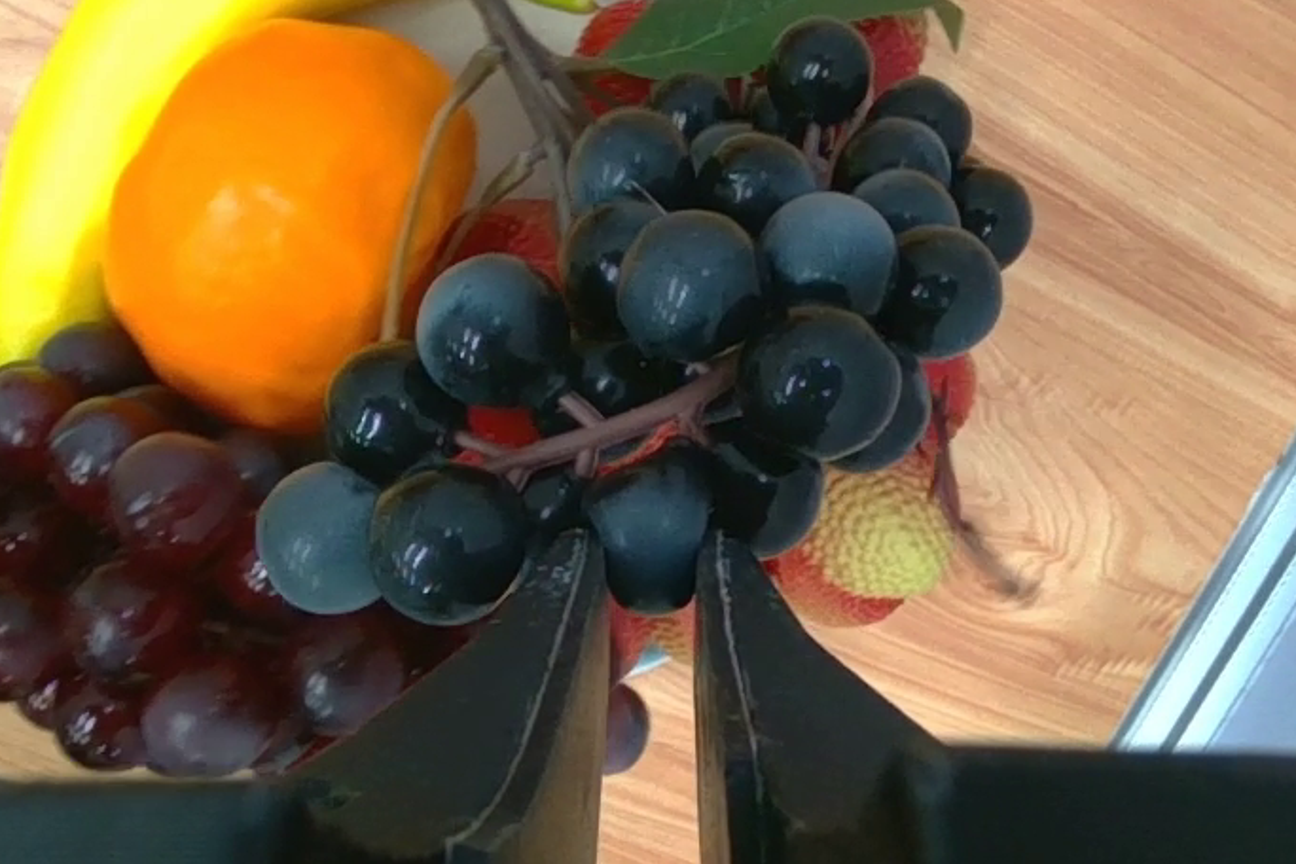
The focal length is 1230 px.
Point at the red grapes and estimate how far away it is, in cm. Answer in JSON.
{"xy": [61, 571], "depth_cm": 21.1}
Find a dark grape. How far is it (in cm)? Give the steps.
Pixel: (730, 287)
Opposite edges: (688, 213), (688, 362)
Size in the image = 362 - 213 = 149 px
Physical size ≈ 1.8 cm
Distance = focal length · physical size / size in the image = 1230 · 1.8 / 149 = 14.9 cm
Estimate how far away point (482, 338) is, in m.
0.14
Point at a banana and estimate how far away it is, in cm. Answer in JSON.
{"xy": [190, 2], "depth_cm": 23.6}
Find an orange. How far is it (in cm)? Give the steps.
Pixel: (275, 201)
Opposite edges: (204, 403), (317, 22)
Size in the image = √((317 - 204)² + (403 - 22)²) = 397 px
Physical size ≈ 7.2 cm
Distance = focal length · physical size / size in the image = 1230 · 7.2 / 397 = 22.3 cm
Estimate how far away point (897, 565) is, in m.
0.24
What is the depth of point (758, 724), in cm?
8.7
